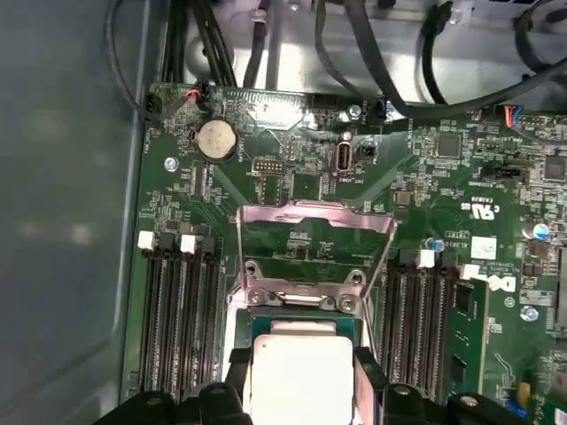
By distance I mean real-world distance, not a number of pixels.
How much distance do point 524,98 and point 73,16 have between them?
23.6cm

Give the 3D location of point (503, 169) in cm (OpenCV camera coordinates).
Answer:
(12.0, -2.5, 18.9)

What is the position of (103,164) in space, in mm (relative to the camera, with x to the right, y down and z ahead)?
(-83, -24, 162)

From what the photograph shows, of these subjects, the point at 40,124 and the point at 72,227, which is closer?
the point at 40,124

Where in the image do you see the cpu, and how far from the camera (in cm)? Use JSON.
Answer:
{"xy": [299, 379], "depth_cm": 14.4}

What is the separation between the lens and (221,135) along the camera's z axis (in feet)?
0.650

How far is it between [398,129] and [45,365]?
19.0 cm

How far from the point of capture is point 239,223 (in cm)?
19.5

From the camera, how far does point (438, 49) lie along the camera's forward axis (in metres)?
0.219

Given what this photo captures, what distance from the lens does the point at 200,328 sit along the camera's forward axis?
0.193 meters

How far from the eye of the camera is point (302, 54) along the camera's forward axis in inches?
8.62

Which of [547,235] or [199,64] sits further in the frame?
[199,64]

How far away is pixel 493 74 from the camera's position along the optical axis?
0.717 ft

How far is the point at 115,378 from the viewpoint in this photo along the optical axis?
194mm

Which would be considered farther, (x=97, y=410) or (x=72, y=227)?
(x=97, y=410)

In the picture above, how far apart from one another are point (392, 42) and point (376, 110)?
6.9 cm

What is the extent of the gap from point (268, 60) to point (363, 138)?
0.084 meters

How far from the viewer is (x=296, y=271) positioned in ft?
0.628
